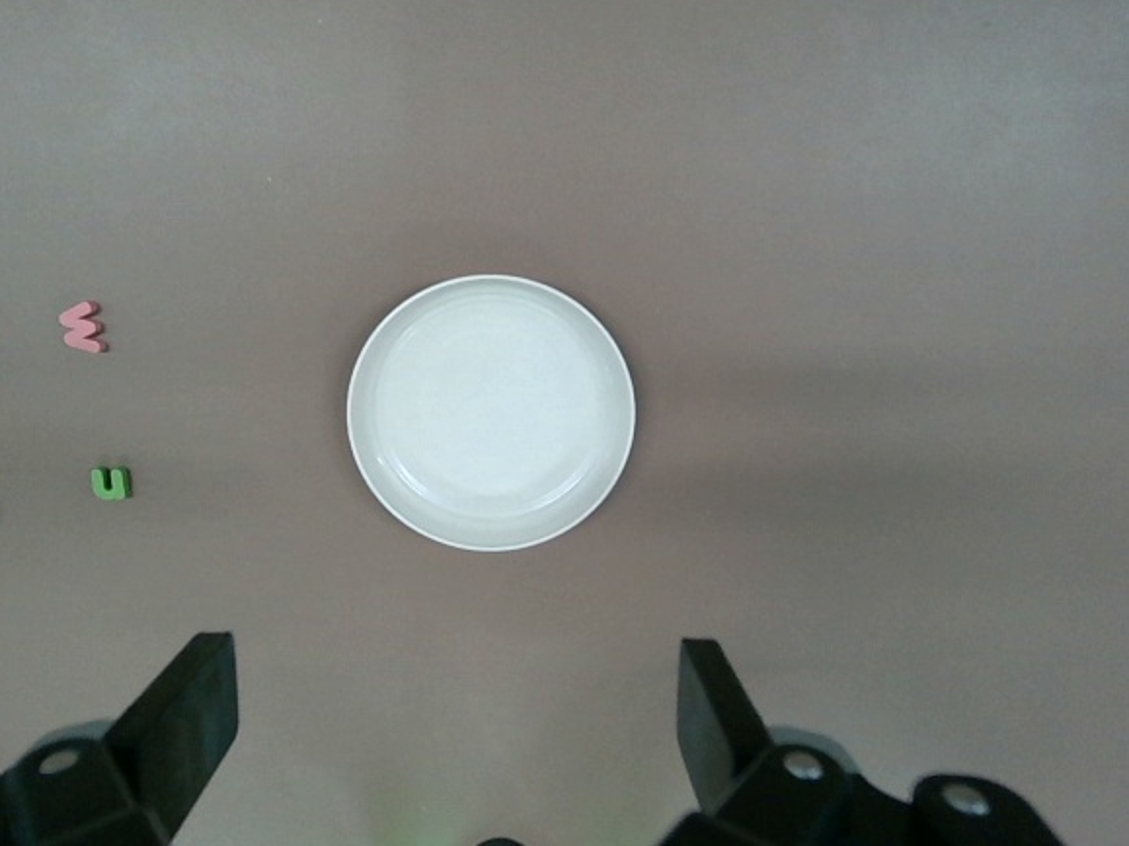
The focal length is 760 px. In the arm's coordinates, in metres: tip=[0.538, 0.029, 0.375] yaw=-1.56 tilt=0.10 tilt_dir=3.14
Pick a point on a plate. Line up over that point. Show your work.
Plate: at (490, 388)
Going straight down, the gripper lands at: (493, 353)
Offset right in the picture: about -0.002 m
Offset up in the picture: about -0.025 m
Picture right, in the arm's axes = (cos(yaw), sin(yaw)) = (cos(-1.56), sin(-1.56)) = (0.011, -1.000)
Picture up, in the arm's axes = (-sin(yaw), cos(yaw)) = (1.000, 0.011)
Move = offset right * picture right + offset up * picture up = -0.002 * (0.011, -1.000) + (-0.025) * (1.000, 0.011) = (-0.025, 0.002) m
Goal = tip + move = (0.538, 0.029) + (-0.025, 0.002) = (0.513, 0.031) m
Length of the move = sqrt((-0.025)^2 + 0.002^2) = 0.025 m
Lined up to begin with (within 0.02 m)? 0.025 >= 0.02, so no
